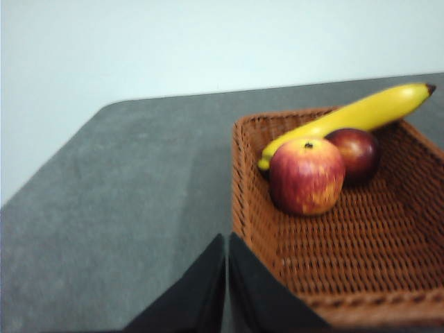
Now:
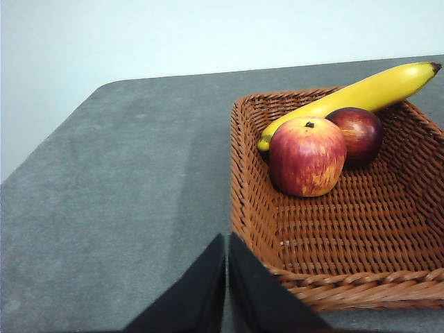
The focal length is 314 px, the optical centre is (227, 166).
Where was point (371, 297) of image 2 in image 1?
[371, 318]
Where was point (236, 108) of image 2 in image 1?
[236, 128]
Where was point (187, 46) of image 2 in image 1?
[189, 67]
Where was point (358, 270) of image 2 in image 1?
[359, 289]
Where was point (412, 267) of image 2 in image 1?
[412, 285]
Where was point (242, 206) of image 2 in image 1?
[243, 226]
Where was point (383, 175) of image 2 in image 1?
[382, 194]
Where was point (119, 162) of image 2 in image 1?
[122, 181]
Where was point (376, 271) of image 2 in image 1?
[377, 290]
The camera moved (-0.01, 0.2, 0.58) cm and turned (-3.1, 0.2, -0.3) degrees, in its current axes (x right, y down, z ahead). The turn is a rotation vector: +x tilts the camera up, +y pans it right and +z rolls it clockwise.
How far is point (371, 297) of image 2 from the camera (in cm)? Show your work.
Match in image 1: (371, 318)
Lens distortion: small
Without the rotation = (371, 318) rotated by (3.1, -0.2, 0.3) degrees = (365, 298)
Disparity in x = 365 - 371 = -6 px, too small to triangulate
Depth by eye ≈ 16.8 cm
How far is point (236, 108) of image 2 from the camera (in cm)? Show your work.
Match in image 1: (236, 128)
Lens distortion: small
Without the rotation = (236, 128) rotated by (3.1, -0.2, 0.3) degrees = (235, 111)
Disparity in y = 111 - 108 = 3 px, too small to triangulate
Depth by eye ≈ 36.7 cm
